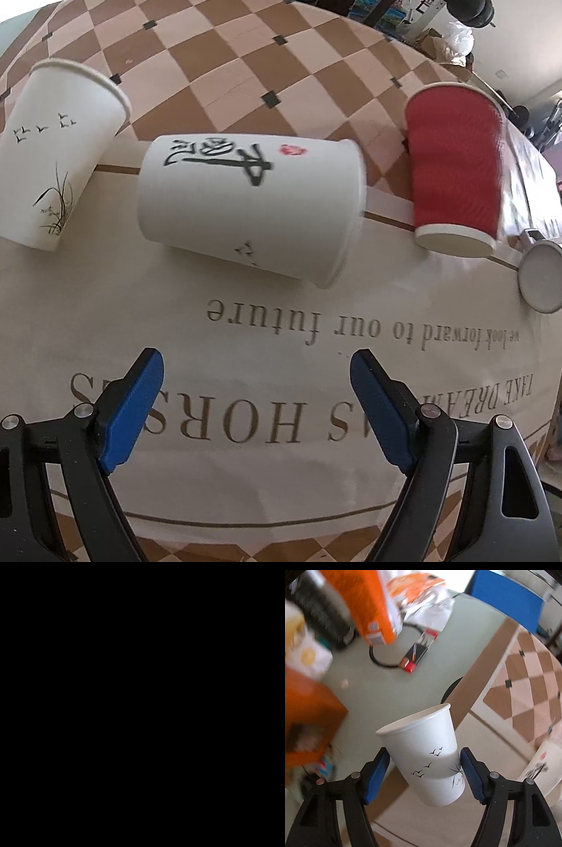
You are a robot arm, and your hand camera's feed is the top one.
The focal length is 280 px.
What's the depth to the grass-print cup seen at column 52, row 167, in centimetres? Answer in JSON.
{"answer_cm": 10.0}
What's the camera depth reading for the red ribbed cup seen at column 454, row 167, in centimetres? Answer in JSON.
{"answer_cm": 13.7}
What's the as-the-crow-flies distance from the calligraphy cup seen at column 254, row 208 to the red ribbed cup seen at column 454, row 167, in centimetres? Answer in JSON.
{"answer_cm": 13.7}
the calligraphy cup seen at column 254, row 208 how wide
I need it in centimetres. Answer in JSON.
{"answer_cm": 5.6}
